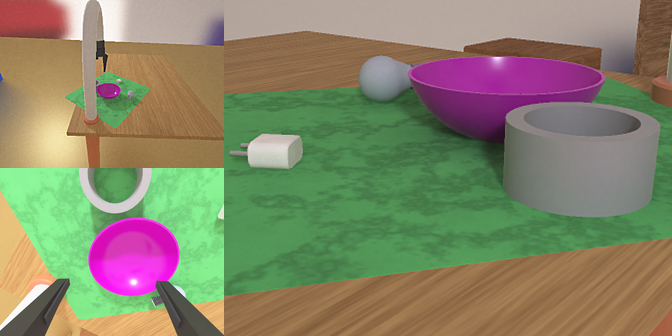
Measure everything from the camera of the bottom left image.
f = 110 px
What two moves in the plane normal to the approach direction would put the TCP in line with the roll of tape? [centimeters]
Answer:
Right: 3.8 cm, up: 6.7 cm
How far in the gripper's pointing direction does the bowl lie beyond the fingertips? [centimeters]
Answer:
16.5 cm
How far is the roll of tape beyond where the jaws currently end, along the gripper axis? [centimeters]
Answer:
11.5 cm
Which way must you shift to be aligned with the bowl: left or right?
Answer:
Right
